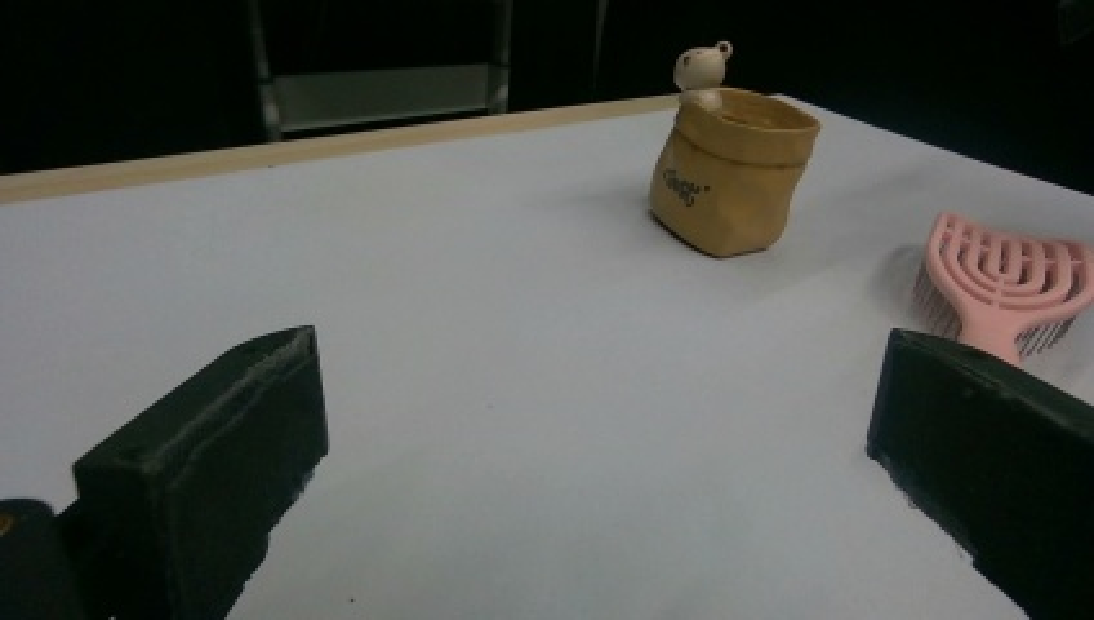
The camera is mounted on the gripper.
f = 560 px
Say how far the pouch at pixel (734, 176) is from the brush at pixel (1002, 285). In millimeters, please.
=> About 141 millimeters.
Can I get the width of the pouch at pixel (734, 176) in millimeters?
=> About 75 millimeters.
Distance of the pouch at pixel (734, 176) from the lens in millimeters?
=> About 299 millimeters.
